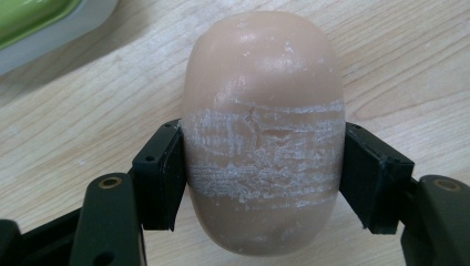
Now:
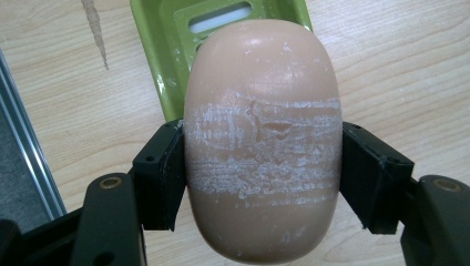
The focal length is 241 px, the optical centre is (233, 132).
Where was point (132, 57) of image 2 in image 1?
out of view
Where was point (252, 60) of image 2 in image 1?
moved
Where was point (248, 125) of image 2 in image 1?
moved
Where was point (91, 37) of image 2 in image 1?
out of view
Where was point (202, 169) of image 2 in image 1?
moved
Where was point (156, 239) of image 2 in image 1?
out of view
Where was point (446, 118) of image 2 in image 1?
out of view
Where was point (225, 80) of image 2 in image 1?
moved
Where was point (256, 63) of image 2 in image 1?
moved
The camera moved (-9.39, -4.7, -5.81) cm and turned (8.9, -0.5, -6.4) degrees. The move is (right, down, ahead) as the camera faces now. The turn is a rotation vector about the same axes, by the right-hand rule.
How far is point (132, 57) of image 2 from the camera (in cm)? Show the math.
In image 1: out of view, so can't triangulate
Estimated depth ≈ 17.3 cm
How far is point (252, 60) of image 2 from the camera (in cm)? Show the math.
In image 1: it moved, so can't triangulate
Estimated depth ≈ 7.2 cm
